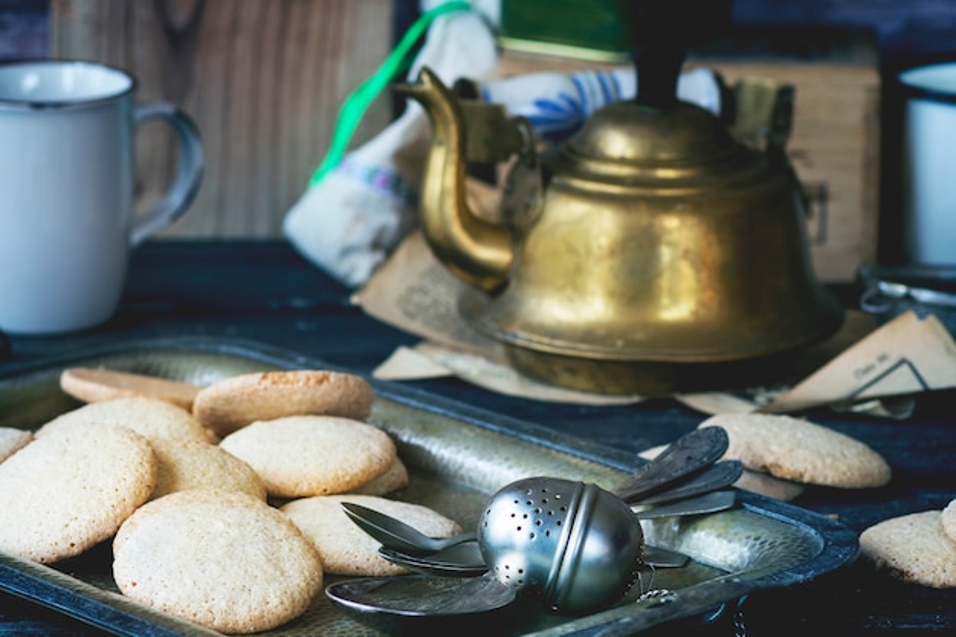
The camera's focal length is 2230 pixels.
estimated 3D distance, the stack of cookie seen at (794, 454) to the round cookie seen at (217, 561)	24.9 cm
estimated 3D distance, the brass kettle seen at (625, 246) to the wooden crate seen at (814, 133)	25.1 cm
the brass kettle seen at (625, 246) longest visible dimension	20.0 cm
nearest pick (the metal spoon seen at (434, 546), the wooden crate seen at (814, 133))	the metal spoon
